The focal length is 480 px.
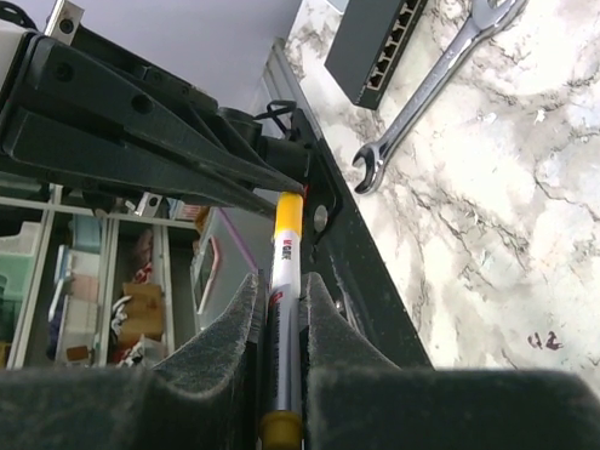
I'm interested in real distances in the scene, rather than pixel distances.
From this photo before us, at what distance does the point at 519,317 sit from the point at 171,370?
25.5cm

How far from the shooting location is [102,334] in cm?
214.3

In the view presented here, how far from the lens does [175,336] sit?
229.1 centimetres

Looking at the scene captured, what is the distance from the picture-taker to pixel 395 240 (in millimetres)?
401

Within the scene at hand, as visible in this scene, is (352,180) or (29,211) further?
(29,211)

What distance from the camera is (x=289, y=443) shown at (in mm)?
88

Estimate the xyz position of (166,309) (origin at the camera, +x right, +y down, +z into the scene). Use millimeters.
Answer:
(-664, 423, 2387)

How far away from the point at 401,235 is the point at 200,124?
21.4 cm

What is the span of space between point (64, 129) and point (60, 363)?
214.1 centimetres

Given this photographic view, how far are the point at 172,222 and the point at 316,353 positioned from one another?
2734 mm

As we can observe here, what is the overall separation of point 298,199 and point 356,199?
25.9cm

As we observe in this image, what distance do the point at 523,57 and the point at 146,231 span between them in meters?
2.834

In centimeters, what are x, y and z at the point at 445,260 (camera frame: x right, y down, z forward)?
(10.6, 2.6, 34.3)

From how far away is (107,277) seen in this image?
7.984 feet

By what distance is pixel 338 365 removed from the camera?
79 millimetres

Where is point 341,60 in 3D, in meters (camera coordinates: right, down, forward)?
(0.042, -0.167, 0.479)

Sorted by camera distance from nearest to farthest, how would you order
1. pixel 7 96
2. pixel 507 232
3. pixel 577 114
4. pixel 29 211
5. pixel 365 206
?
pixel 7 96 < pixel 577 114 < pixel 507 232 < pixel 365 206 < pixel 29 211

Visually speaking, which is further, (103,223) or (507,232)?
(103,223)

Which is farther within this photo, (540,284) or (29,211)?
(29,211)

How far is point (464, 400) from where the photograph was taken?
0.033 metres

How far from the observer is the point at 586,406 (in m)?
0.033

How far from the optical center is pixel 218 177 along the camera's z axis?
22.4 cm

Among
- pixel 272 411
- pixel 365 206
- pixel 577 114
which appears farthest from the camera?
pixel 365 206
